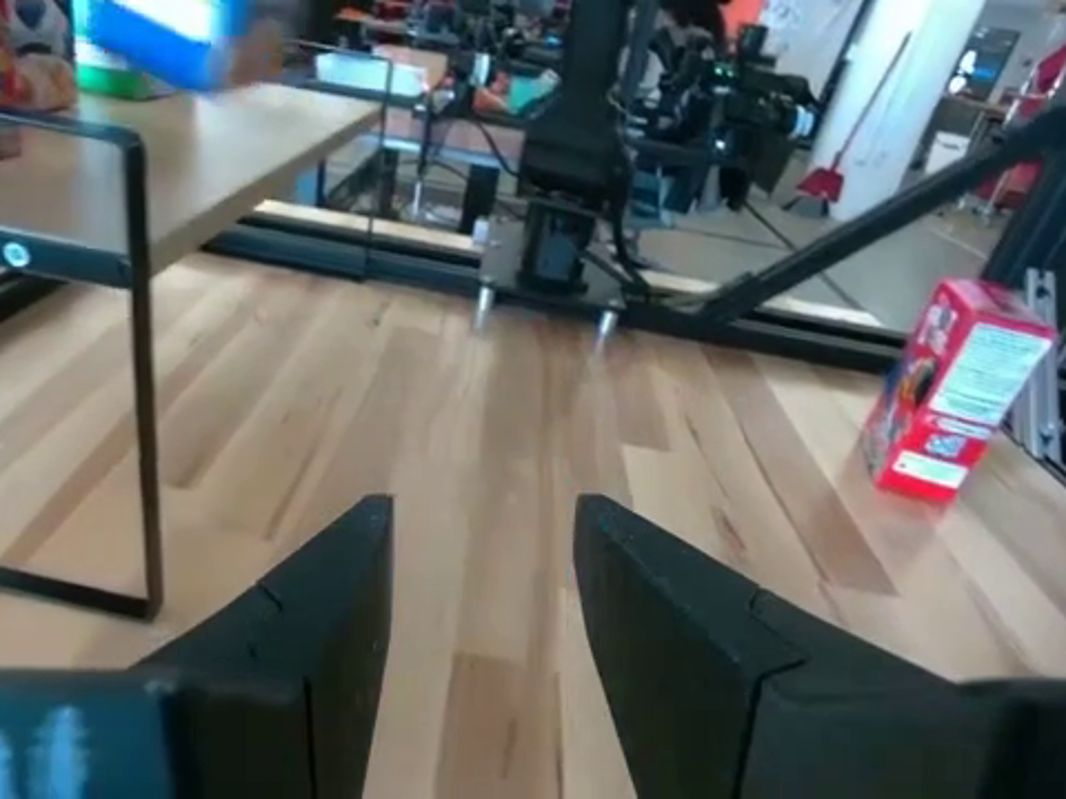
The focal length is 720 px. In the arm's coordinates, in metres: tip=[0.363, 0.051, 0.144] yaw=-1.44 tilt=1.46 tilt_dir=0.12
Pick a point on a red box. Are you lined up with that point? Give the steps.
Red box: pixel (980, 342)
Where the gripper would land if lowered vertically: below the image
Offset right in the image ≈ 0.306 m
Offset up in the image ≈ 0.285 m
Image right, in the arm's axes = (cos(yaw), sin(yaw)) = (cos(-1.44), sin(-1.44)) = (0.130, -0.991)
Image up, in the arm's axes = (-sin(yaw), cos(yaw)) = (0.991, 0.130)
Move = offset right × image right + offset up × image up = 0.306 × (0.130, -0.991) + 0.285 × (0.991, 0.130) = (0.322, -0.266) m
Goal = tip + move = (0.363, 0.051) + (0.322, -0.266) = (0.685, -0.215) m
Distance to move = √(0.322² + (-0.266)²) = 0.418 m
Lined up (within 0.02 m)? 0.418 ≥ 0.02, so no
